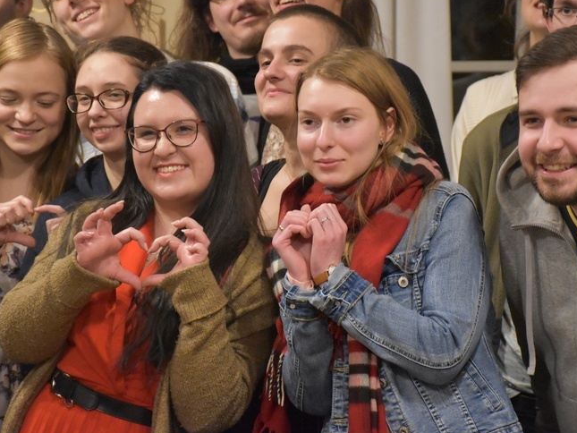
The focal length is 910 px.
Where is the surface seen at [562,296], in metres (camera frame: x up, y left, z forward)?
(-0.19, -0.66, 2.17)

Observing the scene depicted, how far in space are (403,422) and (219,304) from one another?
50cm

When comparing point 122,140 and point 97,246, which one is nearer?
point 97,246

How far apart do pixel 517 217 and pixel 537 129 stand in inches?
10.5

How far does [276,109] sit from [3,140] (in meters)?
0.86

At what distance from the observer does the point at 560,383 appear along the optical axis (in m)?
2.20

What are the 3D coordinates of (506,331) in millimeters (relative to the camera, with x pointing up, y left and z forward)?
(-331, -628, 2603)

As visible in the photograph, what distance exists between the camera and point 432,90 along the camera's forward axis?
152 inches

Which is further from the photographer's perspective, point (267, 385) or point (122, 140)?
point (122, 140)

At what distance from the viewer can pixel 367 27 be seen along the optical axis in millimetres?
3088

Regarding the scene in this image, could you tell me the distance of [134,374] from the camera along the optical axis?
2.20 meters

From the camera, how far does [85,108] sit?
2.66 metres

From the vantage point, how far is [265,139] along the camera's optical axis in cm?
294

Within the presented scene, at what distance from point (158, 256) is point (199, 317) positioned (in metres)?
0.28

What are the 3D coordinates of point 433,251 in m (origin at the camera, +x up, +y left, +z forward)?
(-0.08, -0.33, 2.04)

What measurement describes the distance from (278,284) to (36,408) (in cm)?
68

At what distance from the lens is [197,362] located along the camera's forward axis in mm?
2090

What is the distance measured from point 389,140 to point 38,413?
109cm

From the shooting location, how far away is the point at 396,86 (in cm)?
220

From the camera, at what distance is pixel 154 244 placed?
82.9 inches

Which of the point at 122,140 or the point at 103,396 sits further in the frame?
the point at 122,140
